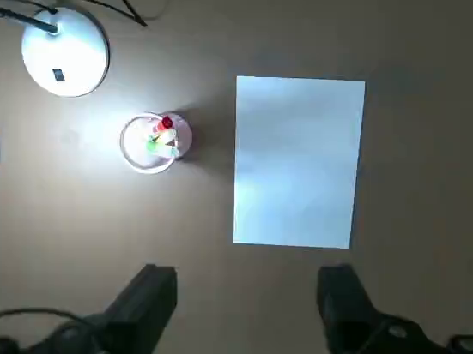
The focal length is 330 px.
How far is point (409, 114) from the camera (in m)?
0.556
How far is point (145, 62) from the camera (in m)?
0.547
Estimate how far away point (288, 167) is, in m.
0.578
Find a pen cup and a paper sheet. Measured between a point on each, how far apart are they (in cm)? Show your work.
Pen cup: pixel (154, 141), depth ≈ 52.7 cm
Paper sheet: pixel (298, 161), depth ≈ 57.6 cm
Offset across the image ≈ 23.5 cm
Depth offset = 57.6 - 52.7 = 4.9 cm
Straight-line distance = √(offset across the image² + depth offset²) = √(23.5² + 4.9²) = 24.0 cm
